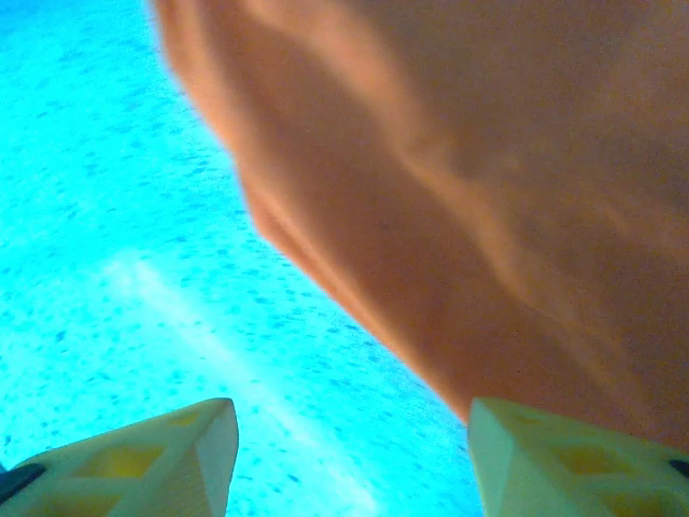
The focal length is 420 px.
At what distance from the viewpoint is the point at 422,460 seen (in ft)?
0.574

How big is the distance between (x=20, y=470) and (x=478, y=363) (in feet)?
0.484

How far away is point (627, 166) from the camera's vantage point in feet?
0.552

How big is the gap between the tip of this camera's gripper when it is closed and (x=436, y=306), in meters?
0.088

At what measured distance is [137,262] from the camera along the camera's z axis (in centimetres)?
18.8

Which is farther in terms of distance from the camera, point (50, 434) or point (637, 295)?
point (50, 434)

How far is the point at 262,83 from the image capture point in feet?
0.598

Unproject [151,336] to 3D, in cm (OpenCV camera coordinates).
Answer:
(-8.7, 3.3, 18.7)

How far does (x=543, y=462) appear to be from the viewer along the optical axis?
64 mm

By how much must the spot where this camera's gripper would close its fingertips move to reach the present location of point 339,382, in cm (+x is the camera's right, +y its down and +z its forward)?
(-0.4, 1.6, 8.6)

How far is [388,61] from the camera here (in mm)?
177

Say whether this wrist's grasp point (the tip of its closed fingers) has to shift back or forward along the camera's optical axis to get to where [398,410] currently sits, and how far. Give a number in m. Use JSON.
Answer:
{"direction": "forward", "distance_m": 0.083}

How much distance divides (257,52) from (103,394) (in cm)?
16.8

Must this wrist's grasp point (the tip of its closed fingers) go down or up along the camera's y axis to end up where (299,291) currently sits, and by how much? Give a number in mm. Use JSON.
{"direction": "up", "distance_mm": 22}

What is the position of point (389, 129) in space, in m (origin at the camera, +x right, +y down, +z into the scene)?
(0.018, -0.056, 0.177)

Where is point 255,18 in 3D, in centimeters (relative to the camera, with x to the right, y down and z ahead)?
(-4.0, -10.7, 18.3)

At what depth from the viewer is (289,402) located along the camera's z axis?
0.181 m

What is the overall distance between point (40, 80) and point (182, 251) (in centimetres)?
10.6

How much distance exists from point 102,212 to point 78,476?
0.156 meters

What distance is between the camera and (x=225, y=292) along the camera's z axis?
184 mm

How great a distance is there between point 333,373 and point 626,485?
0.427ft

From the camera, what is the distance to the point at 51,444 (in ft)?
0.627

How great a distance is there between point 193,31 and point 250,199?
80mm

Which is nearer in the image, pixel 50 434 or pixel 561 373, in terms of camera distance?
pixel 561 373
